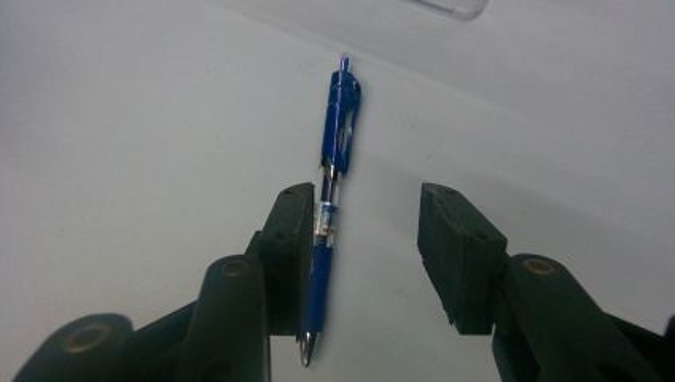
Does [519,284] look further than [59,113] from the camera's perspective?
No

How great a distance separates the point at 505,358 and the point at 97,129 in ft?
0.794

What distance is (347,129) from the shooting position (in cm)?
17.2

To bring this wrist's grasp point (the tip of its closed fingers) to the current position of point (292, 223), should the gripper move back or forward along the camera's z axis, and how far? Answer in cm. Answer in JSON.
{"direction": "back", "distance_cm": 3.3}

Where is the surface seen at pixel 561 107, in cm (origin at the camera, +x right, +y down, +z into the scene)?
(10.1, -3.7, 15.5)

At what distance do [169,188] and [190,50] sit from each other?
84mm

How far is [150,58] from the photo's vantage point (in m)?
0.212

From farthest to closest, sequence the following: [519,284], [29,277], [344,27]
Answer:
[29,277], [344,27], [519,284]

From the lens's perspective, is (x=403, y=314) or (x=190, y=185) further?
(x=190, y=185)

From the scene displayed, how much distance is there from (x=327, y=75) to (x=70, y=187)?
17.0 centimetres

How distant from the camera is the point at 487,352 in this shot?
0.480 ft

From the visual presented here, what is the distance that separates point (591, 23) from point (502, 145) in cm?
7.0

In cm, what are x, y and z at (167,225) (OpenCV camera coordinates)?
(-9.3, 1.9, 19.0)

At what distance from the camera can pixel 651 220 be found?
0.141 m

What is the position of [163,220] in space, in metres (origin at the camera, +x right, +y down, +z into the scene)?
(-0.096, 0.017, 0.191)

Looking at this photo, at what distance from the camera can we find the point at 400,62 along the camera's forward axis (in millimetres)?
175

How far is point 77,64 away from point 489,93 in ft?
0.828

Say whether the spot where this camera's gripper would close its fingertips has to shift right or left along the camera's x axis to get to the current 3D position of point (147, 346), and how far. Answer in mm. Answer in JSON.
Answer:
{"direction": "left", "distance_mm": 41}

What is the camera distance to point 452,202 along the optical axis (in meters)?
0.089

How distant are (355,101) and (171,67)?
11.8 cm

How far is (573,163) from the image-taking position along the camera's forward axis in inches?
5.92

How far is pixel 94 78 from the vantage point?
0.219 meters

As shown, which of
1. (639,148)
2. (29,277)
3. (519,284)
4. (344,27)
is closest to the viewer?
(519,284)

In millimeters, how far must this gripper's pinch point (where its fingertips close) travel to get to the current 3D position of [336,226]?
58

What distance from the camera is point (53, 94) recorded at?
0.225 meters

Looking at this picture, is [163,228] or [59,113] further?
[59,113]

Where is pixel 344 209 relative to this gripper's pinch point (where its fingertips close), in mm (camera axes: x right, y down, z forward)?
(-5, 3, 57)
